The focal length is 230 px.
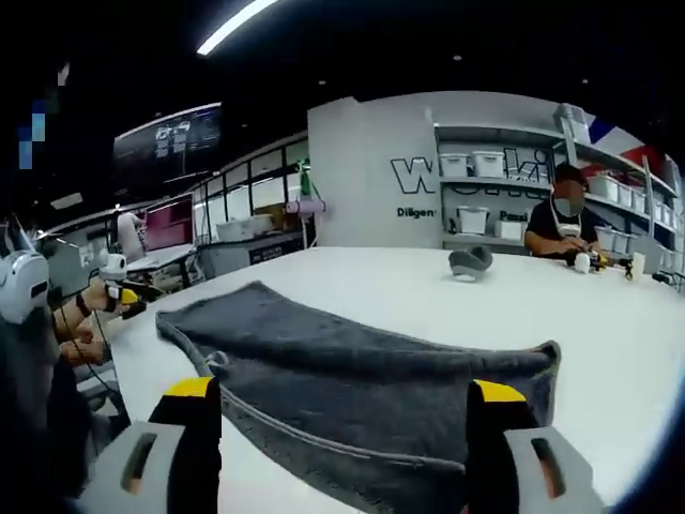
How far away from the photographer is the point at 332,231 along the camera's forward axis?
9.731 ft

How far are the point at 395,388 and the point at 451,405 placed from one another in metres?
0.065

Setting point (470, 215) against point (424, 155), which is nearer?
point (470, 215)

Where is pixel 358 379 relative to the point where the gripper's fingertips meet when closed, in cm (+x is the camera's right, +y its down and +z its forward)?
(0.4, 6.4, 11.4)

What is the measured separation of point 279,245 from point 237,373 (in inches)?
98.79

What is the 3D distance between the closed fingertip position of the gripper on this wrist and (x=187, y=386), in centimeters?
9.8

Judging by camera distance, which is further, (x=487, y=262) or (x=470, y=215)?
(x=470, y=215)

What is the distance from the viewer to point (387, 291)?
0.546m

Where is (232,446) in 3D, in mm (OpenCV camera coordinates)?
(-108, 165, 153)

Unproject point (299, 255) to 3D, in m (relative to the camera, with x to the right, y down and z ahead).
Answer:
(-0.231, -0.103, 1.135)

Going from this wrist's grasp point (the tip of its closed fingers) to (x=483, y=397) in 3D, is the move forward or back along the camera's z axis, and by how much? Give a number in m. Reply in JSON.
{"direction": "back", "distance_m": 0.052}

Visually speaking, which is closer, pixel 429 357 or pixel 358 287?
pixel 429 357

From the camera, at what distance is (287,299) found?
0.507 metres

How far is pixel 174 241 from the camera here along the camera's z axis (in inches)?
30.17

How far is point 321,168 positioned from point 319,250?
1995 millimetres

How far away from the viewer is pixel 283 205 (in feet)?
9.338

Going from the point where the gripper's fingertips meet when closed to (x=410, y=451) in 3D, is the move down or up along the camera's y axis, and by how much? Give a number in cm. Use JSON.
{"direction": "down", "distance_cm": 9.1}

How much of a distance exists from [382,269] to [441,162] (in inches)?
66.65

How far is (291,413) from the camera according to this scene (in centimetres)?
19.6

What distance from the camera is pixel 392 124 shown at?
2339mm

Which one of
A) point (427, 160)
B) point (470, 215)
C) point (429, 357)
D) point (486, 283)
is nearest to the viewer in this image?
point (429, 357)

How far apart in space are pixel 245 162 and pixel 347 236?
3.056 metres

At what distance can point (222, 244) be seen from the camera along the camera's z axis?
234.0 centimetres

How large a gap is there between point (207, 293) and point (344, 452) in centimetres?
65.2

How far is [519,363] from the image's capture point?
0.204 meters

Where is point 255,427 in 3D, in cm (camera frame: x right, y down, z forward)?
(-8.9, 15.2, 17.7)

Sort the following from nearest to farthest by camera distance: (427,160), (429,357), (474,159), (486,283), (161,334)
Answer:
(429,357), (161,334), (486,283), (474,159), (427,160)
